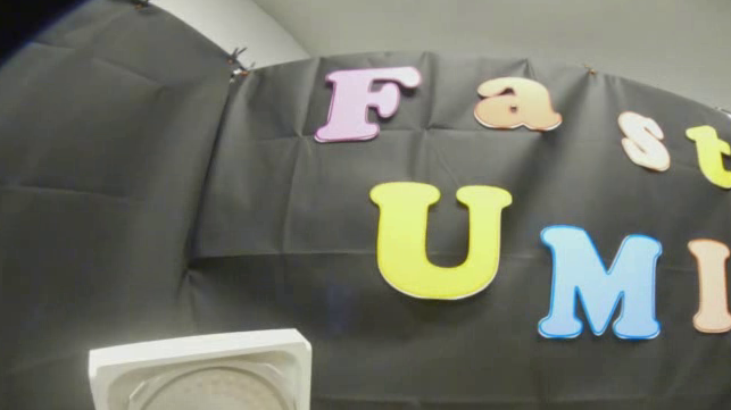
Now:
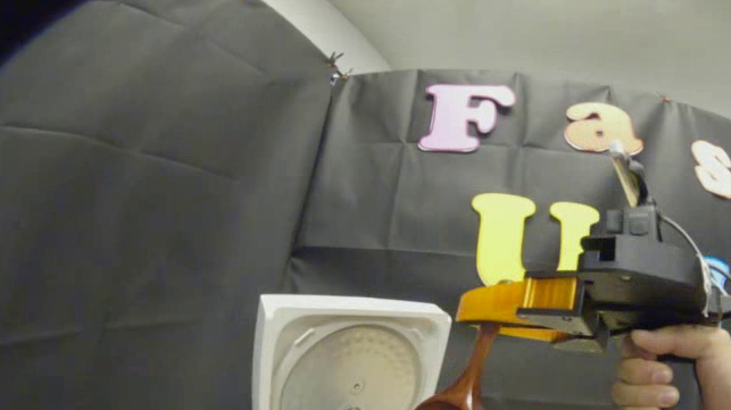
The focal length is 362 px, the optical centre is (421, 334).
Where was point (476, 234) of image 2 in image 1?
[376, 228]
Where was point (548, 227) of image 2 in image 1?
[455, 214]
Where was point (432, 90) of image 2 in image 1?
[332, 77]
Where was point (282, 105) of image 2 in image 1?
[172, 110]
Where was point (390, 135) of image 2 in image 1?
[286, 129]
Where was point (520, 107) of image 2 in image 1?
[426, 87]
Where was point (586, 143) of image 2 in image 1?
[498, 121]
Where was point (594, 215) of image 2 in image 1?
[505, 197]
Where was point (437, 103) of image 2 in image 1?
[336, 91]
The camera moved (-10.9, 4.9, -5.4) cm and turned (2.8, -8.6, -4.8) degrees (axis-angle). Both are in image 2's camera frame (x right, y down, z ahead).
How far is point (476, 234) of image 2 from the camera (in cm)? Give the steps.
In image 1: (376, 228)
Lens distortion: too large to triangulate
Depth by eye ≈ 94.9 cm
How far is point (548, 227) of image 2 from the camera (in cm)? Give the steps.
In image 1: (455, 214)
Lens distortion: too large to triangulate
Depth by eye ≈ 93.2 cm
